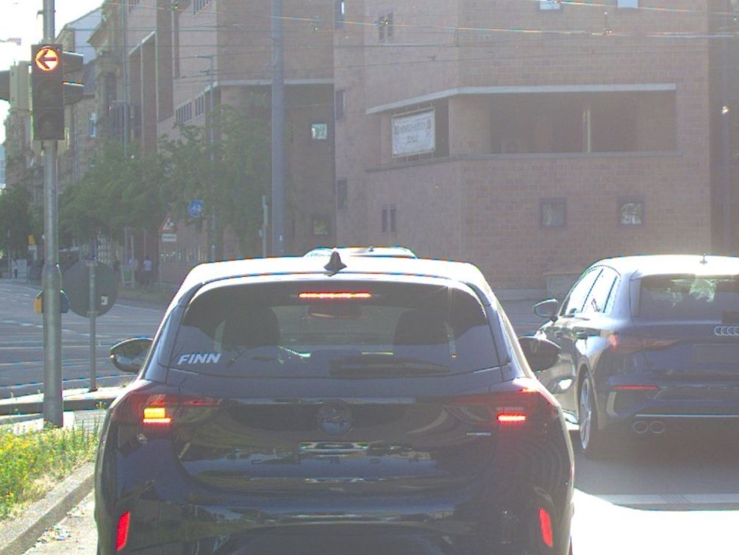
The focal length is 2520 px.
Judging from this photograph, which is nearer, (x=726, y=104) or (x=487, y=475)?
(x=487, y=475)

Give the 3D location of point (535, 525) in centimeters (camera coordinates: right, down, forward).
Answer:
(56, 84, 852)

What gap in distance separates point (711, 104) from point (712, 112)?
0.25 m

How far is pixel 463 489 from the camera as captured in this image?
840cm

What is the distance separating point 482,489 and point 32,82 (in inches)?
525

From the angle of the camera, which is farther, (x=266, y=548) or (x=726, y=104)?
(x=726, y=104)

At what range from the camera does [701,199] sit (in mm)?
77488

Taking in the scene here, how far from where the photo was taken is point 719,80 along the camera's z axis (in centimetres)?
7737

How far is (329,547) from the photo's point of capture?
332 inches

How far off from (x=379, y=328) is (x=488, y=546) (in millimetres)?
904

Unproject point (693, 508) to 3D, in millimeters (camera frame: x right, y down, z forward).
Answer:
(1879, 1331, 14531)

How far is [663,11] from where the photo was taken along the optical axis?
77.4 meters

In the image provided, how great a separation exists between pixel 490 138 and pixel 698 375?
6283 centimetres

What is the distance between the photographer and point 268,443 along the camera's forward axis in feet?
27.8

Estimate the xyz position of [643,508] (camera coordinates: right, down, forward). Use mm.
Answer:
(1587, 1328, 14527)

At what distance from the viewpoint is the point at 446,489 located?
27.8 ft

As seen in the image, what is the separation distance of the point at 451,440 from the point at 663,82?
69.8 metres

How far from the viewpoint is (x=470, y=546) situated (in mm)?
8380

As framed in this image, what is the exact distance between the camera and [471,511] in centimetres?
842

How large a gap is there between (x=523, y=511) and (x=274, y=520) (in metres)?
0.85
